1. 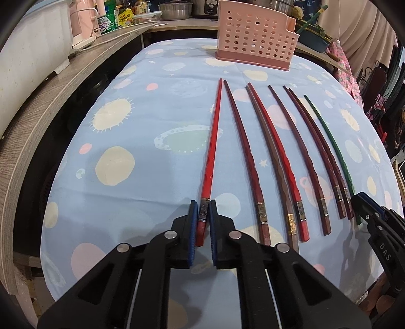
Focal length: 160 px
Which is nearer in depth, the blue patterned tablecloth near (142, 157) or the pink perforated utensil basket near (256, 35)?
blue patterned tablecloth
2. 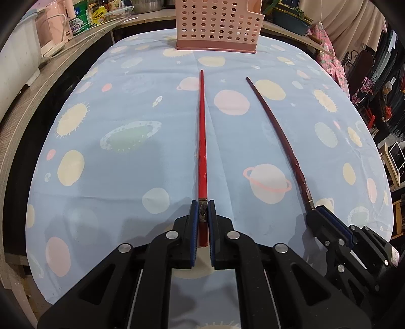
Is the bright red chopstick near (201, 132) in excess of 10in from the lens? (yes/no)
no
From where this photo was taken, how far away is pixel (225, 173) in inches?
5.7
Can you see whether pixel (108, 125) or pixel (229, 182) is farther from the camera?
pixel (108, 125)
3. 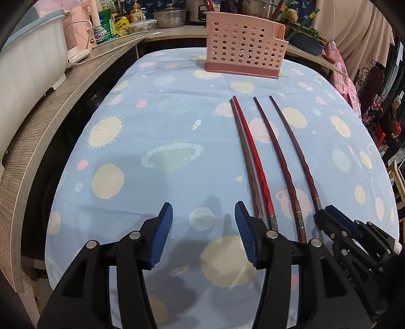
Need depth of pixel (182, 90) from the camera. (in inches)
10.1
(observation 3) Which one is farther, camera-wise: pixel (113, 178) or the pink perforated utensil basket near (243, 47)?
pink perforated utensil basket near (243, 47)
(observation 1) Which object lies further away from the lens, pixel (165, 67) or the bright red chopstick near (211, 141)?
pixel (165, 67)
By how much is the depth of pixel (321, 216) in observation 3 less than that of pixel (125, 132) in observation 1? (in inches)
1.6
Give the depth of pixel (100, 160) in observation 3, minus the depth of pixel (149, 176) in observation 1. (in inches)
1.4
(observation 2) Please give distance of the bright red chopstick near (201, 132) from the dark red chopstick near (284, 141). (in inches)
3.8
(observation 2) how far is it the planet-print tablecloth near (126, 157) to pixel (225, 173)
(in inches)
4.0
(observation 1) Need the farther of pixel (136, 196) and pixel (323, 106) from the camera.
pixel (323, 106)
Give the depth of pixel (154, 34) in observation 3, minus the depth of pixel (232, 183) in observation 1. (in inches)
13.5
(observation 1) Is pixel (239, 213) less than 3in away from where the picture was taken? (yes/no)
no
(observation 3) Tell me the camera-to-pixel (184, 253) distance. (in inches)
5.0
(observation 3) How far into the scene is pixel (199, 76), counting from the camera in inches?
11.4
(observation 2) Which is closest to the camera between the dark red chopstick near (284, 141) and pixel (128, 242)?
pixel (128, 242)
